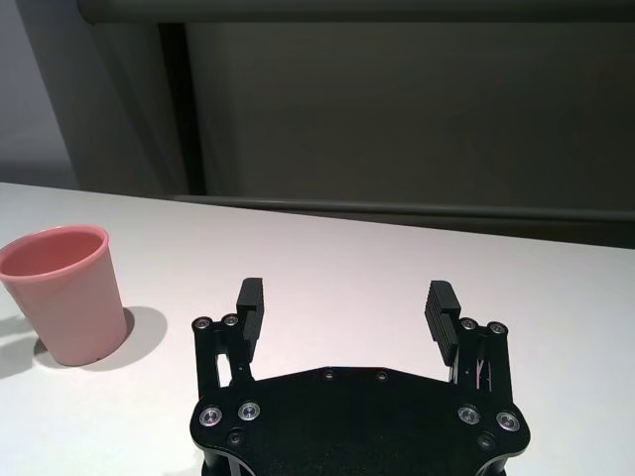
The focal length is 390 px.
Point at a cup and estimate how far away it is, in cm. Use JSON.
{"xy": [65, 291], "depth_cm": 24.3}
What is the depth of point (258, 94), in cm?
87.3
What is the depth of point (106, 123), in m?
0.69
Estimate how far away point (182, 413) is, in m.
0.25
